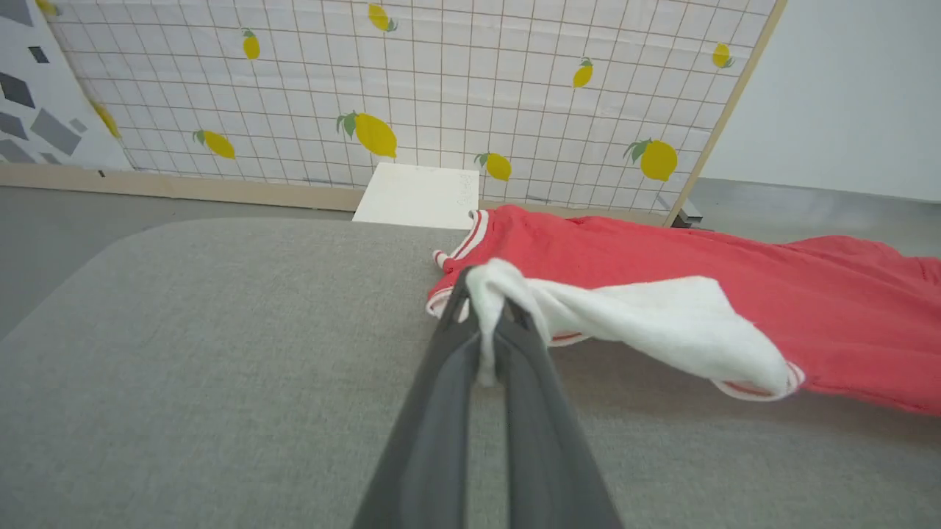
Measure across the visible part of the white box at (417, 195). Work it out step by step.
Actual size: about 22.1 cm
Edge pixels: (364, 191), (478, 201)
Size in pixels = sqrt((478 - 364)^2 + (201 - 191)^2) = 114 px
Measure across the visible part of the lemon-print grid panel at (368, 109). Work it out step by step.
Actual size: about 122.2 cm
Edge pixels: (109, 109), (723, 109)
Size in pixels = 723 - 109 = 614 px
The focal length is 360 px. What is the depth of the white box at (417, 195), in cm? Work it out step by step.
Distance from the camera = focal length * actual size / size in pixels = 360 * 22.1 / 114 = 69.8 cm
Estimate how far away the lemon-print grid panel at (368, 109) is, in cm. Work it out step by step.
Distance from the camera = focal length * actual size / size in pixels = 360 * 122.2 / 614 = 71.6 cm
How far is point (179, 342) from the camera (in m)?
0.200
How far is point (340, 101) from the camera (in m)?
0.685
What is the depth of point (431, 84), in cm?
66.0
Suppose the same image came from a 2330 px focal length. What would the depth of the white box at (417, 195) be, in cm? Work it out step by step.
Distance from the camera = focal length * actual size / size in pixels = 2330 * 22.1 / 114 = 451.7 cm
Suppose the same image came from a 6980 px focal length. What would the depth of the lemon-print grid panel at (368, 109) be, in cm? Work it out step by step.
Distance from the camera = focal length * actual size / size in pixels = 6980 * 122.2 / 614 = 1389.2 cm
